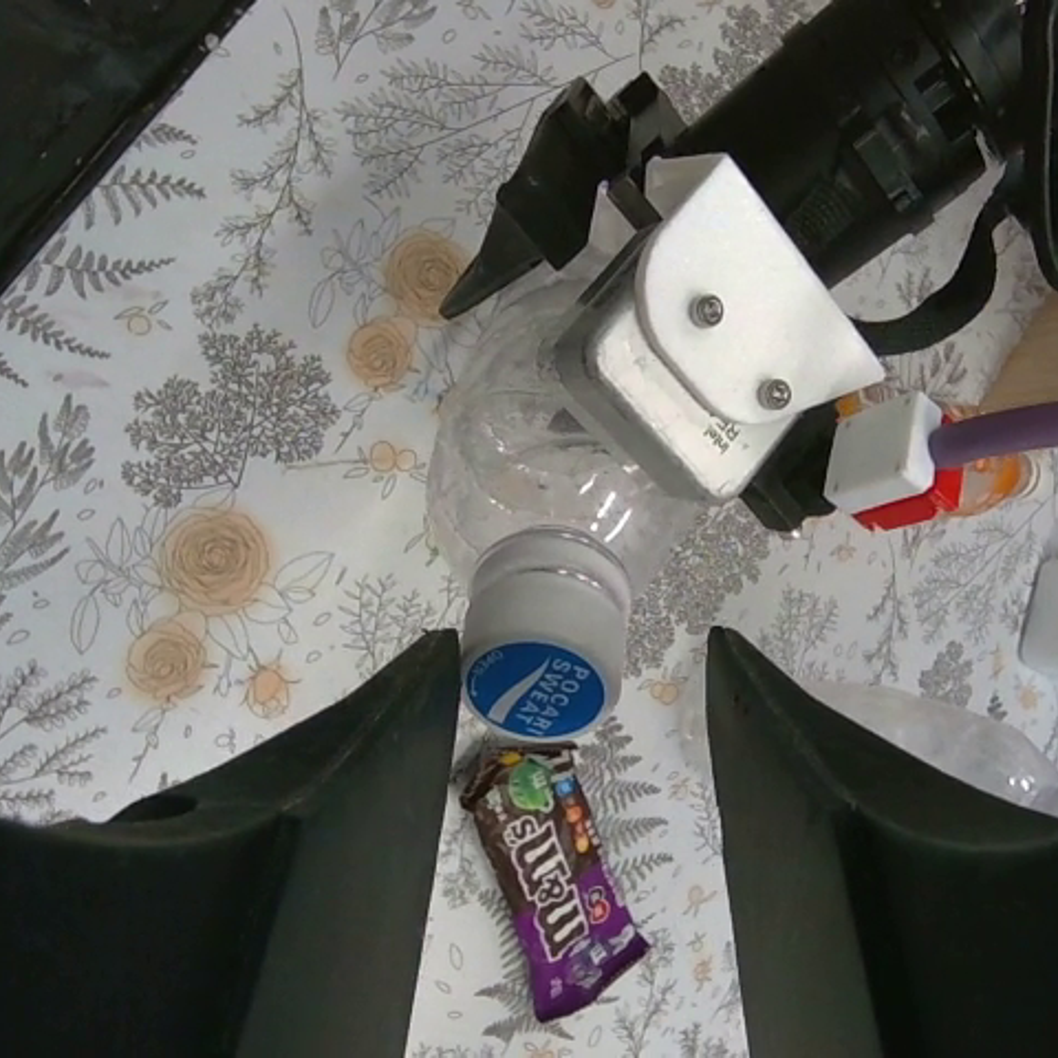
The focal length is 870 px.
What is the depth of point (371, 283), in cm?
35.8
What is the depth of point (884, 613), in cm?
51.5
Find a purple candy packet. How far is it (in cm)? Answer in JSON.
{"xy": [580, 937], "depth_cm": 39.6}
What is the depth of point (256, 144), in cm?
33.5
